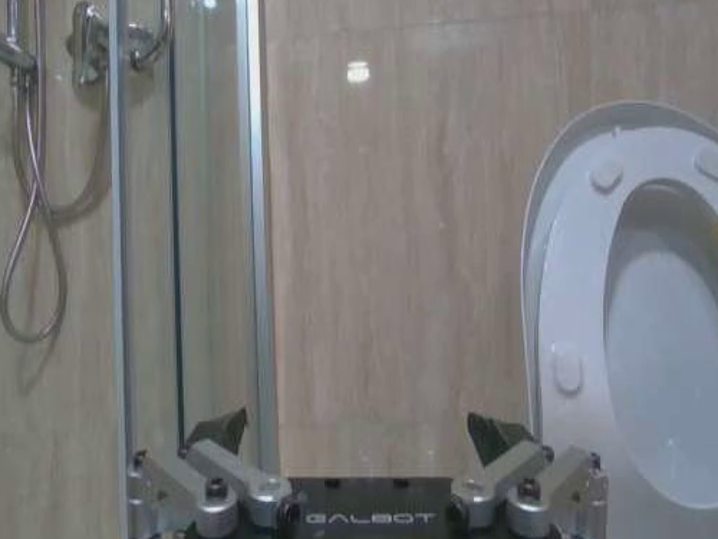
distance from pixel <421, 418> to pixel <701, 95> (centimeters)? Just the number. 72.7
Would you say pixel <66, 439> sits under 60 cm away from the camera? Nope
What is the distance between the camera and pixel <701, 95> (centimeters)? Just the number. 93.6
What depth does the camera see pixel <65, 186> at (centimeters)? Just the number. 91.1
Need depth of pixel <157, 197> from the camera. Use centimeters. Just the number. 52.5
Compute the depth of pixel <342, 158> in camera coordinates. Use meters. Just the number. 0.942
